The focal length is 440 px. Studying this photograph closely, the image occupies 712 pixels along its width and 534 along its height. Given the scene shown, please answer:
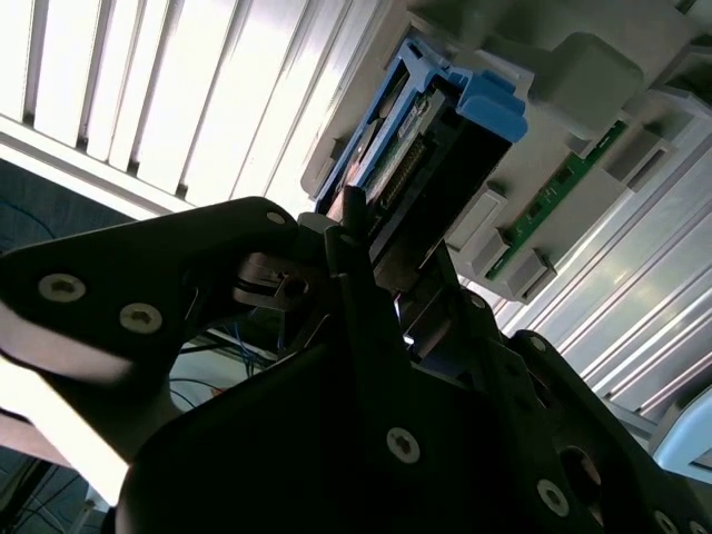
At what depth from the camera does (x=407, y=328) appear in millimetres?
137

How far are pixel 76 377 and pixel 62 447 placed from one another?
1.5cm

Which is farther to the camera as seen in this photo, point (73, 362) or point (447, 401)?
point (447, 401)

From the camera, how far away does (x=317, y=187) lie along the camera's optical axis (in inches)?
12.51

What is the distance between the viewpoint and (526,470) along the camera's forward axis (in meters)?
0.071

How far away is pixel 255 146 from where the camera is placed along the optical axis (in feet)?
1.060

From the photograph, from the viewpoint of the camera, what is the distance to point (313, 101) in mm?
304

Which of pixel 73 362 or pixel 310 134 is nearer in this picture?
pixel 73 362

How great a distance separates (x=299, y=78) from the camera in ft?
0.973

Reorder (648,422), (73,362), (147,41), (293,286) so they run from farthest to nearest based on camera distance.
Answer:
(648,422) → (147,41) → (293,286) → (73,362)

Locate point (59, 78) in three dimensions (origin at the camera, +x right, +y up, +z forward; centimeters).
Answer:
(-20.8, 13.1, 30.6)

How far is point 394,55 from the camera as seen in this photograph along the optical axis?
276 millimetres

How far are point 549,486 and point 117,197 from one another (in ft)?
1.200

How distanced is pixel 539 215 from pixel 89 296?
29.3 centimetres

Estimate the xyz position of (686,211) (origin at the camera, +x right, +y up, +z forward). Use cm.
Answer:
(24.8, 3.9, 32.6)

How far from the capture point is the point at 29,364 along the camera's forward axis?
0.067m

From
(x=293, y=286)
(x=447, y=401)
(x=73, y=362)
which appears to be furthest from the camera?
(x=293, y=286)

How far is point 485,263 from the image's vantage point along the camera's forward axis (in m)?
0.326

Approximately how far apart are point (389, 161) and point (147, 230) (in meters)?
0.086

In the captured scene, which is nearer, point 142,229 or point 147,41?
point 142,229

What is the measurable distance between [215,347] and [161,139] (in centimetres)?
106.8

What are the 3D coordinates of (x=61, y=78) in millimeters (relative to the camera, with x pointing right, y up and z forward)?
(-206, 131, 306)

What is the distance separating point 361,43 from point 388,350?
25.5 centimetres
